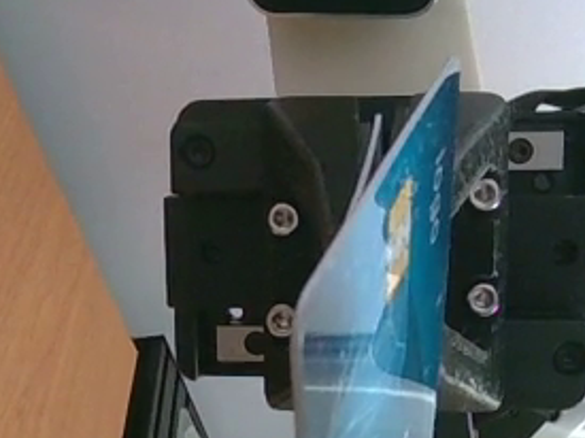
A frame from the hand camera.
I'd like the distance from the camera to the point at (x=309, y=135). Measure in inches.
Roughly 6.2 inches.
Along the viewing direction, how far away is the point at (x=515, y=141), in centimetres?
Its depth is about 19.3 centimetres.
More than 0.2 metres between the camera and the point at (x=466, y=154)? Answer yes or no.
no
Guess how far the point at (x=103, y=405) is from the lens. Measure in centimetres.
The depth is 57.6 centimetres.
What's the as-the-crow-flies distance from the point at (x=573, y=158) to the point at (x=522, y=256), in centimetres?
Looks like 2.6 centimetres.
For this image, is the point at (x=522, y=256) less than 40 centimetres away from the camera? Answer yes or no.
yes
